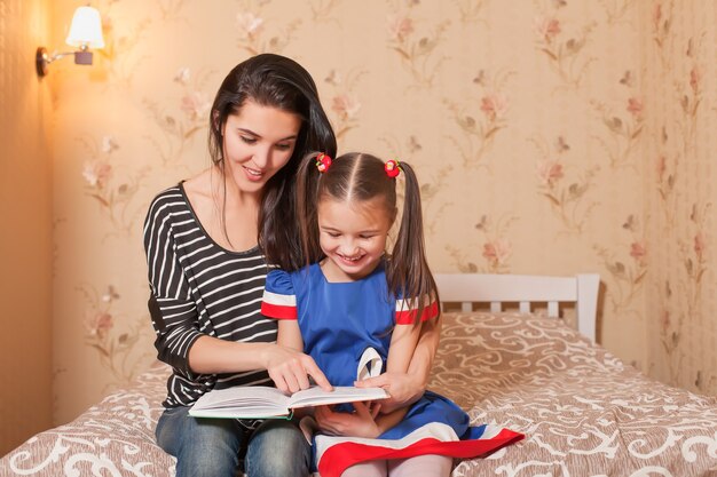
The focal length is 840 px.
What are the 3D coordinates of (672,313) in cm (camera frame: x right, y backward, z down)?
(107, -287, 26)

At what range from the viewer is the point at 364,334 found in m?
1.66

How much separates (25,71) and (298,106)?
143cm

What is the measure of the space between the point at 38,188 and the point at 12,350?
1.85 ft

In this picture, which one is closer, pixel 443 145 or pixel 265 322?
pixel 265 322

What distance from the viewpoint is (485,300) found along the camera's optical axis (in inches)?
116

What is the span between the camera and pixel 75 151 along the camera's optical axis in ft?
9.70

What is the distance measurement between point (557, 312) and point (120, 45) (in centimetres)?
180

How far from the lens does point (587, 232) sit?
3.05 metres

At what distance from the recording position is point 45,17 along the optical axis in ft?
9.35

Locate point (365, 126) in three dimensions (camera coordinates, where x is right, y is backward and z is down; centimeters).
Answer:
(3, -297, -40)

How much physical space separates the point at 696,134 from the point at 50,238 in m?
2.19

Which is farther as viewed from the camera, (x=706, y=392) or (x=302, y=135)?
(x=706, y=392)

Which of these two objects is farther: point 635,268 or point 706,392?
point 635,268

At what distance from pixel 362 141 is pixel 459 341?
0.81 m

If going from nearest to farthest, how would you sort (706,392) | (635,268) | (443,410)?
(443,410)
(706,392)
(635,268)

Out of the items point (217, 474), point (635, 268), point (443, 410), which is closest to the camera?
point (217, 474)

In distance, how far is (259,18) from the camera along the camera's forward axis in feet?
9.64

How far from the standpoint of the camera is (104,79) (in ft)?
9.64

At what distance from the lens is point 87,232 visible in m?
2.98

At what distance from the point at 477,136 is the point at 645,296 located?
86cm

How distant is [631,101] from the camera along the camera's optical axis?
9.89ft

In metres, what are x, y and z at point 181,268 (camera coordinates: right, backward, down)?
(-0.36, -1.69, 0.06)
